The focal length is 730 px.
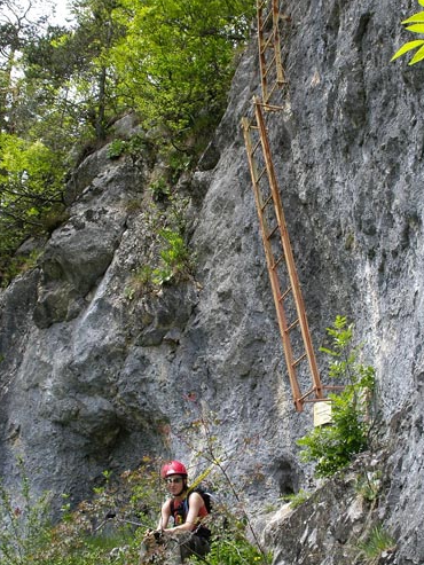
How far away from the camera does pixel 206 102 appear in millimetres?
12248

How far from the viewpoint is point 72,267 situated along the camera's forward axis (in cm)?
1203

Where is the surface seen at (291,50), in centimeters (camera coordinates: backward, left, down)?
(-908, -99, -287)

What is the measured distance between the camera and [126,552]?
7186 millimetres

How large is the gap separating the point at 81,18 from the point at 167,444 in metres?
11.1

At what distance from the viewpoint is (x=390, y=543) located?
4.16 metres

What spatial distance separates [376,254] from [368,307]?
0.53 m

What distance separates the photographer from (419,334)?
502 centimetres

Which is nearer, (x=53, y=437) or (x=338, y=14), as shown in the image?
(x=338, y=14)

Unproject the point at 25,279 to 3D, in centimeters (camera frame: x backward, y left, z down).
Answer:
(-1367, 345, -6)

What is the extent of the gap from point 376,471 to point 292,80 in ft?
17.6

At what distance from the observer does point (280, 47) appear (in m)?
9.36

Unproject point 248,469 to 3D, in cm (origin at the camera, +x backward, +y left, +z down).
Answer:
(-826, -41, 212)

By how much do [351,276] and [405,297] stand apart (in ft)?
4.61

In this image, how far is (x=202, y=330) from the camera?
31.3 ft

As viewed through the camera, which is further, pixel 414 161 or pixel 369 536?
pixel 414 161

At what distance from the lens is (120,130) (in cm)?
1459

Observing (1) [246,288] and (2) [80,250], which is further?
(2) [80,250]

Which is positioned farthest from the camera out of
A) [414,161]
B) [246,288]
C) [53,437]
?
[53,437]

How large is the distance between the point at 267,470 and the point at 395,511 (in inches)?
156

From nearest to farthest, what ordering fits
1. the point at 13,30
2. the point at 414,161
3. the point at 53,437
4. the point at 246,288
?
1. the point at 414,161
2. the point at 246,288
3. the point at 53,437
4. the point at 13,30

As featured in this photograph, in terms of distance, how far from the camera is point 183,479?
716 cm

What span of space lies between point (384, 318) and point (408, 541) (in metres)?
2.60
